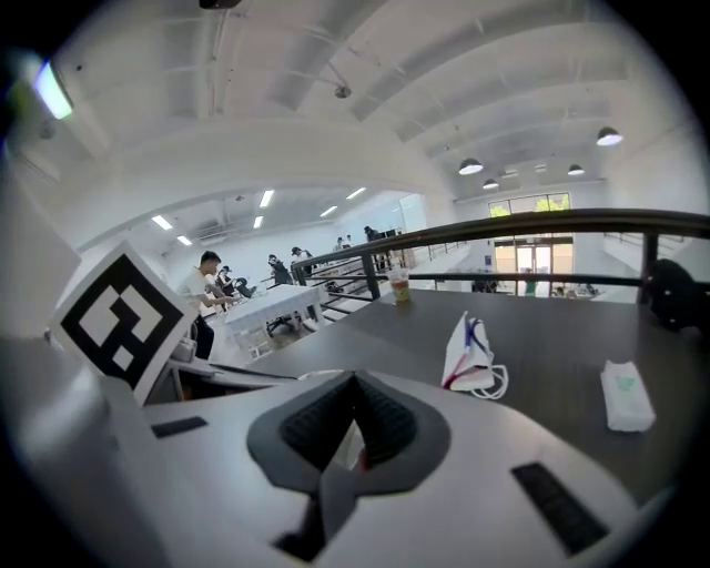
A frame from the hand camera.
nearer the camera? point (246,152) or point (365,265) point (365,265)
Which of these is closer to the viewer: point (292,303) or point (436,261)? point (292,303)
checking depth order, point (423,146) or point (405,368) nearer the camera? point (405,368)
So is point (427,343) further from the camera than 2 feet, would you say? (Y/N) N
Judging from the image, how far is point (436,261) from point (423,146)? 11.8 feet
